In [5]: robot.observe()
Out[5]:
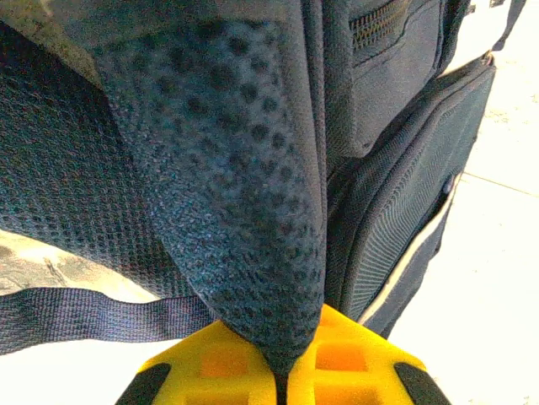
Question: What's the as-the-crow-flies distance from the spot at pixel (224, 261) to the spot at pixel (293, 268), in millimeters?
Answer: about 14 mm

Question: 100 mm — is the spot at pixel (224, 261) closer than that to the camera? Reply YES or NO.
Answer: YES

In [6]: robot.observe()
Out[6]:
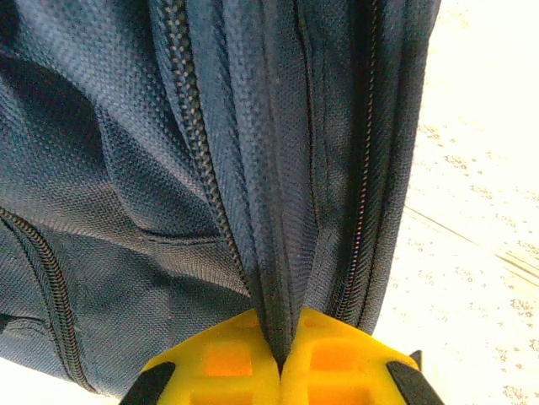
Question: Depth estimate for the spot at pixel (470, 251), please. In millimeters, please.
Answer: about 812 mm

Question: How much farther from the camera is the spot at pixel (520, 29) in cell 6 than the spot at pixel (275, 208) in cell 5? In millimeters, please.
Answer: 330 mm

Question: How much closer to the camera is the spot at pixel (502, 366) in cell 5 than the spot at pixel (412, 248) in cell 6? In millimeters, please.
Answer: 270 mm

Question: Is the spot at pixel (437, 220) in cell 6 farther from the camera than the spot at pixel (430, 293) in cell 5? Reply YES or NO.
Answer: YES

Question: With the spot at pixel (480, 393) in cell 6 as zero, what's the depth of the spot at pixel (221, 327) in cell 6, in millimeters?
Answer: about -602 mm

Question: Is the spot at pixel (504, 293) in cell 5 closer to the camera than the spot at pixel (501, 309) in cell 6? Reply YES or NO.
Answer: YES

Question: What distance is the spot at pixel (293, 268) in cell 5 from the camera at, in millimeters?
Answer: about 60 mm

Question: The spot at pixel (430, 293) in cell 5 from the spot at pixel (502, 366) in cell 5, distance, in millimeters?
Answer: about 163 mm

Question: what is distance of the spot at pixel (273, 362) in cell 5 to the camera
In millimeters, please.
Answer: about 62 mm

